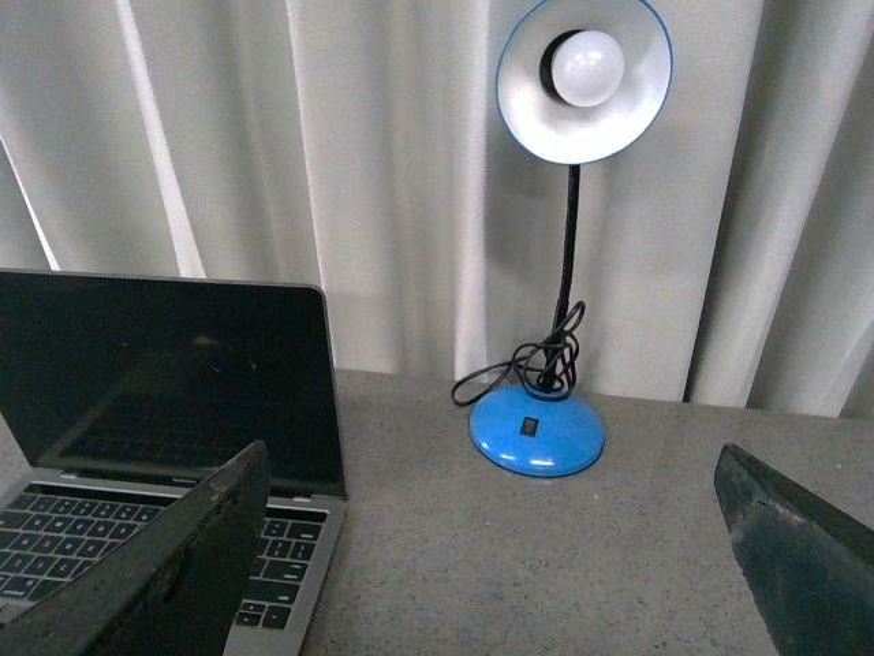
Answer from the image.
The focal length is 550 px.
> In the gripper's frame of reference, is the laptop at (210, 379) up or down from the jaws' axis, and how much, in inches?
Down by 6.7 in.
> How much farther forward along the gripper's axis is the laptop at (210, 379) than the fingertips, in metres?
Roughly 0.270 m.
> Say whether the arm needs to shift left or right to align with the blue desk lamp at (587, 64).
Right.
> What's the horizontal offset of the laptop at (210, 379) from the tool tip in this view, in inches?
Left by 7.3 in.
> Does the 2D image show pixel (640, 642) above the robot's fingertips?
No.
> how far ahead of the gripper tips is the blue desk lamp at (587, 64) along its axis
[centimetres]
Roughly 33.0 cm.
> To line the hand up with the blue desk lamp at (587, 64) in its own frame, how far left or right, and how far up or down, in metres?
Right by 0.092 m; up by 0.045 m.
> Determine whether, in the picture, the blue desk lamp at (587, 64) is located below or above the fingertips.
Above.
